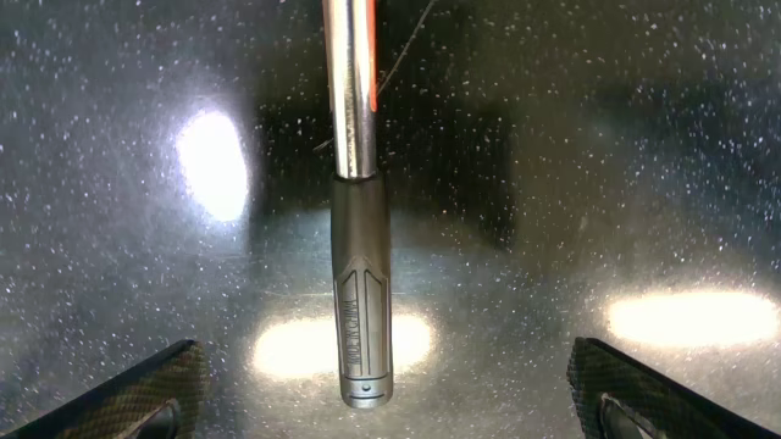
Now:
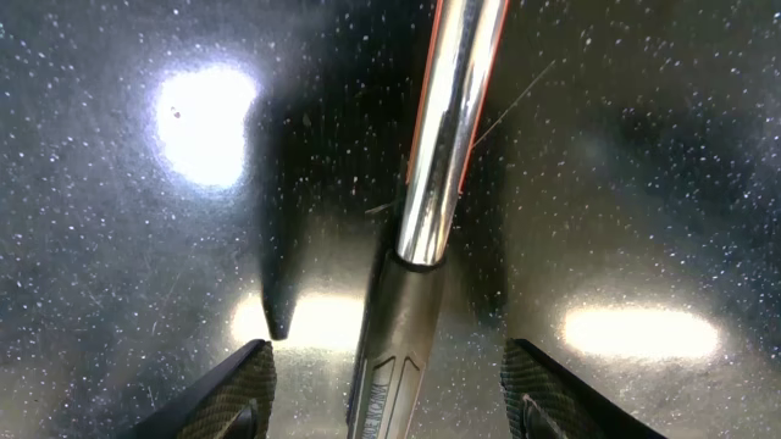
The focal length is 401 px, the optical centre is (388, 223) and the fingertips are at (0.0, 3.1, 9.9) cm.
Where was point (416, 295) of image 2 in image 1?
[359, 204]
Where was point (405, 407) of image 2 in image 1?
[379, 322]
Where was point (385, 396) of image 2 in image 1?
[357, 313]
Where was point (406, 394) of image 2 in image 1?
[376, 311]
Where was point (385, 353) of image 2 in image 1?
[346, 269]
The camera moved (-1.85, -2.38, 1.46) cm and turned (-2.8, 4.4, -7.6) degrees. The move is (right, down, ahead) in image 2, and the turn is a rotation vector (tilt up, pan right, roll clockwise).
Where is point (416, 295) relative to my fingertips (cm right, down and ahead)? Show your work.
In image 1: (359, 204)
Lens distortion: small
Corrected for the turn = (359, 204) rotated by (2.8, -4.4, 7.6) degrees = (332, 178)
Disparity in y = 178 - 295 = -117 px
Pixels from centre = 178 - 223 = -45 px
Depth = (focal length * move down - pixels from centre * move ahead) / disparity = (401 * (-2.38) - (-45) * 1.46) / (-117) = (-954.38 - (-65.7)) / (-117) = -888.68 / (-117) = 7.6 cm
Right of the camera = (x - centre x) * depth / focal length = (416 - 388) * 7.6 / 401 = 0.5 cm
Down from the camera = (y - centre y) * depth / focal length = (295 - 223) * 7.6 / 401 = 1.4 cm
From the fingertips = (right, down, depth) - fingertips = (0.5, 1.4, 7.6) - (0.0, 3.1, 9.9) = (0.5, -1.7, -2.3) cm
If I closed now, would that point be between the fingertips? no
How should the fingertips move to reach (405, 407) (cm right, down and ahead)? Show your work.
In image 1: (379, 322)
Lens distortion: small
Corrected for the turn = (379, 322) rotated by (2.8, -4.4, 7.6) degrees = (337, 298)
Disparity in y = 298 - 407 = -109 px
Pixels from centre = 298 - 223 = 75 px
Depth = (focal length * move down - pixels from centre * move ahead) / disparity = (401 * (-2.38) - 75 * 1.46) / (-109) = (-954.38 - 109.5) / (-109) = -1063.88 / (-109) = 9.8 cm
Right of the camera = (x - centre x) * depth / focal length = (405 - 388) * 9.8 / 401 = 0.4 cm
Down from the camera = (y - centre y) * depth / focal length = (407 - 223) * 9.8 / 401 = 4.5 cm
From the fingertips = (right, down, depth) - fingertips = (0.4, 4.5, 9.8) - (0.0, 3.1, 9.9) = (0.4, 1.4, -0.1) cm
If I closed now, would that point be between the fingertips? maybe
